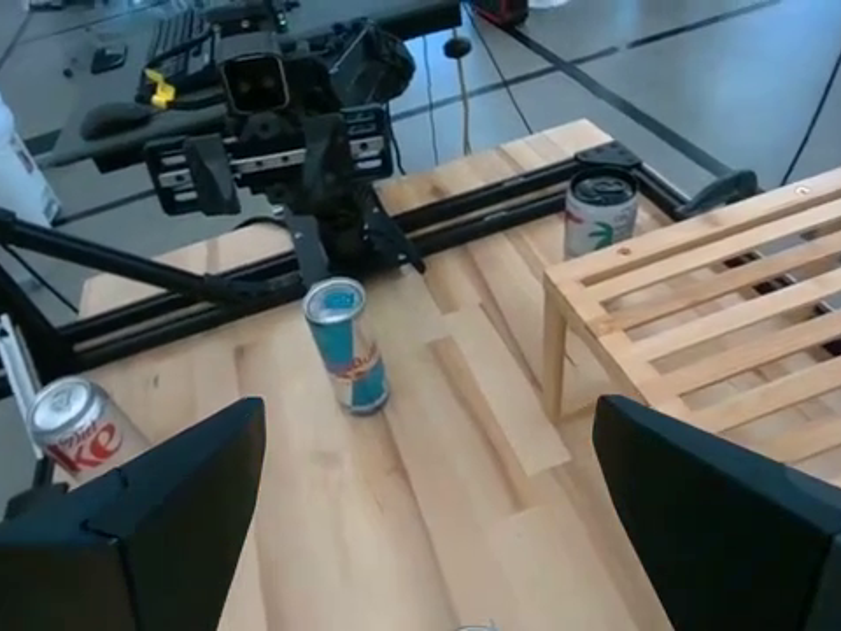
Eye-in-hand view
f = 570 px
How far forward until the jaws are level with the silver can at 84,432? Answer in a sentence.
Projected onto the approach axis, the distance from the fingertips to the silver can at 84,432 comes to 0.297 metres.
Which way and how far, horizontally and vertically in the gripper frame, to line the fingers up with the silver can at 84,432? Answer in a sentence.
The alignment correction needed for the silver can at 84,432 in gripper coordinates is 0.251 metres left and 0.189 metres down.
